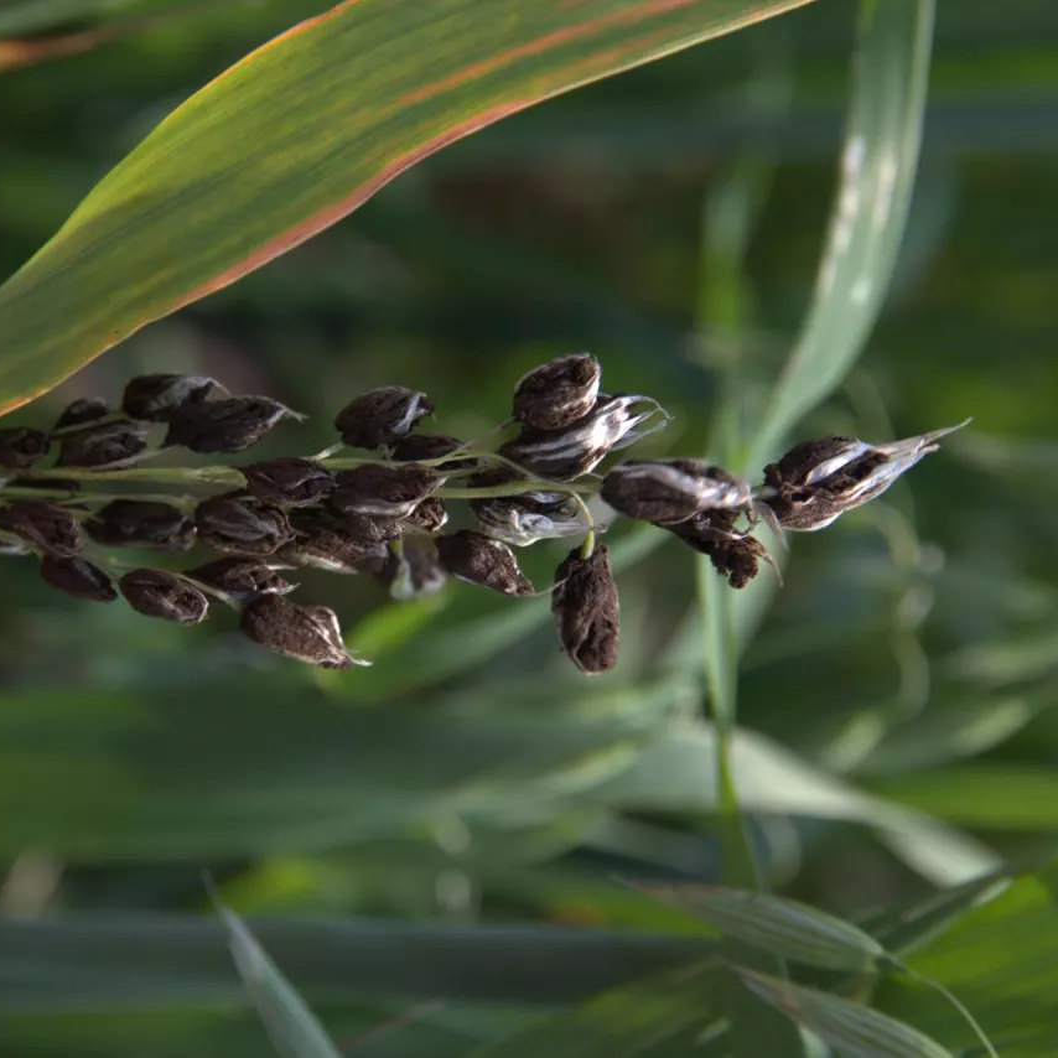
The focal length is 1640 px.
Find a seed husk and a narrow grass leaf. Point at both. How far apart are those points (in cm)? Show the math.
Seed husk: pixel (224, 424), depth ≈ 12.0 cm
Narrow grass leaf: pixel (786, 797), depth ≈ 18.3 cm
Difference across the image ≈ 6.7 cm
Depth difference = 18.3 − 12.0 = 6.3 cm
Straight-line distance = √(difference across the image² + depth difference²) = √(6.7² + 6.3²) = 9.2 cm
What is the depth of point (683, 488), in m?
0.11
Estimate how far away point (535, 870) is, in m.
0.22
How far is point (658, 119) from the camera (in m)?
0.25
